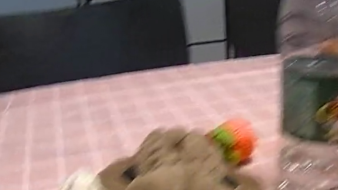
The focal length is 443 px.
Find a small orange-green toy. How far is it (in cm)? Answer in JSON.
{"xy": [234, 140], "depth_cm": 39.0}
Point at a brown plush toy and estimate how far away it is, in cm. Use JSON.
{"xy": [180, 178], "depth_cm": 29.8}
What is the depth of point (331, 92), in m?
0.285
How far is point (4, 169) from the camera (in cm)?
43.2
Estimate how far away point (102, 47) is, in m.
0.754
